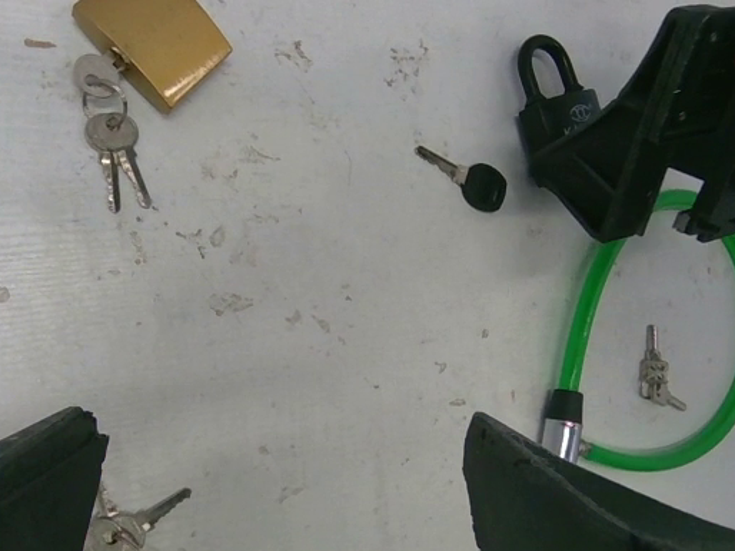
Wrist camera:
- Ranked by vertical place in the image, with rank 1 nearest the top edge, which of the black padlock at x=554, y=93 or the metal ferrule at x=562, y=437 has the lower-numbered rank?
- the black padlock
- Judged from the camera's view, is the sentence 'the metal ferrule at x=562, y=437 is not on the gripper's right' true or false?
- false
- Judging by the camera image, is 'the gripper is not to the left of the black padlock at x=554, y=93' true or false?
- false
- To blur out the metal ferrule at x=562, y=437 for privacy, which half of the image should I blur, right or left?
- right
